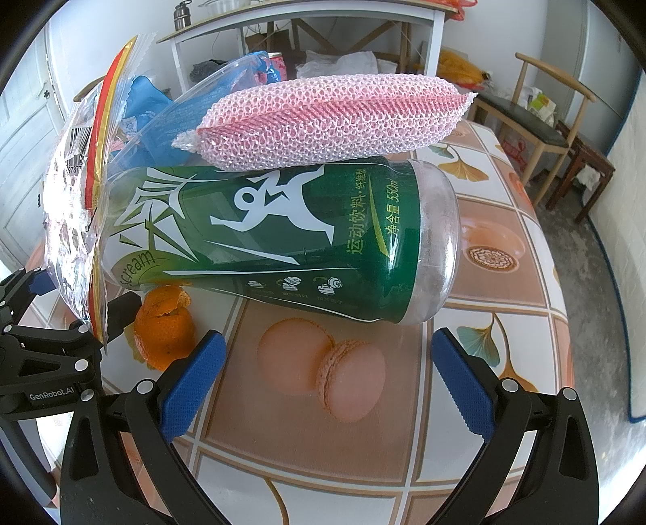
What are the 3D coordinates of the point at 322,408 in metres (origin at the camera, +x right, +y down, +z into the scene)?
(-0.003, 0.060, 0.095)

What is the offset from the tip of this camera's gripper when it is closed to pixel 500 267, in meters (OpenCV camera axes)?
(0.111, -0.037, 0.007)

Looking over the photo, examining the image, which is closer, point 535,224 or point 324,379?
point 324,379

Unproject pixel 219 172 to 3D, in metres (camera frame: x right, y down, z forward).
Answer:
(-0.044, -0.038, 0.086)

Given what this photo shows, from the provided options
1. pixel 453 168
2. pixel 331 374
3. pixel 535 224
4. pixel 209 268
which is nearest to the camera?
pixel 209 268

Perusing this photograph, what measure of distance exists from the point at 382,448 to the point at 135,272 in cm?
13.3

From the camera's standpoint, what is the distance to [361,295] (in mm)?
79

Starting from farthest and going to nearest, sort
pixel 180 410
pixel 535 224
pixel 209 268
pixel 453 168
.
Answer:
1. pixel 453 168
2. pixel 535 224
3. pixel 209 268
4. pixel 180 410

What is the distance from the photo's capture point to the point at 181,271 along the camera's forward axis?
86 millimetres

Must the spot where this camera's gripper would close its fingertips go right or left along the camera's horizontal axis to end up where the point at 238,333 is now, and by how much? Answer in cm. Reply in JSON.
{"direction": "left", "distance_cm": 4.6}

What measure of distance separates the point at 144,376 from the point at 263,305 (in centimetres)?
8.2

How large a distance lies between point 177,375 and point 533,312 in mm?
185

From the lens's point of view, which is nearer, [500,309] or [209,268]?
[209,268]

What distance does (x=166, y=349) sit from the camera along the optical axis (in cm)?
9.1

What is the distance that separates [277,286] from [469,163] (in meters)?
0.226

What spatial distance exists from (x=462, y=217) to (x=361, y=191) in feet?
0.408

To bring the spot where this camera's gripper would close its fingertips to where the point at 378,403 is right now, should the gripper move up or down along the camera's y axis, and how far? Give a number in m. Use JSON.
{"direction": "down", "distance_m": 0.022}

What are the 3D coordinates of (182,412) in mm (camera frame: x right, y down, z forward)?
(-46, 45, 58)

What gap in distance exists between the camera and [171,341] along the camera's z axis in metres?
0.093

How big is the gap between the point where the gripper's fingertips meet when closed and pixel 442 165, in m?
0.180

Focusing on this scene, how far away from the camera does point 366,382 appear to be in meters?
0.102

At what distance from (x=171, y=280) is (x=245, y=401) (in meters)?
0.062

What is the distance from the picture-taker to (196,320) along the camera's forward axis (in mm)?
119

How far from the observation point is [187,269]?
85 mm

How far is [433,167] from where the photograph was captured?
0.081m

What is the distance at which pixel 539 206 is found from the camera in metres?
0.891
